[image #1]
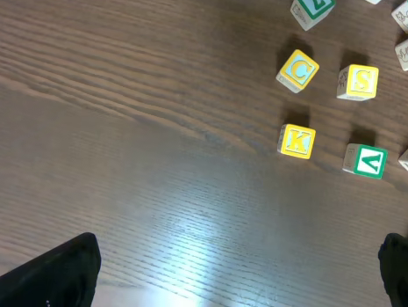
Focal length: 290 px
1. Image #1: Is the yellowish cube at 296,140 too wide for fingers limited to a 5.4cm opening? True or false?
False
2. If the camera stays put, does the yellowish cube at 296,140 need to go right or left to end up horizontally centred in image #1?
Left
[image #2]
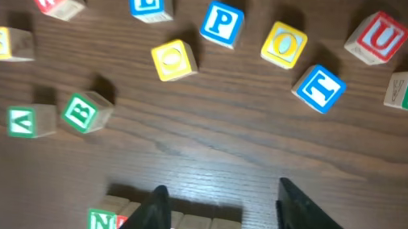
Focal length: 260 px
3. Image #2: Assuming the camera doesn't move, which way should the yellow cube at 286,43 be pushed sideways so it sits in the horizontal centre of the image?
Left
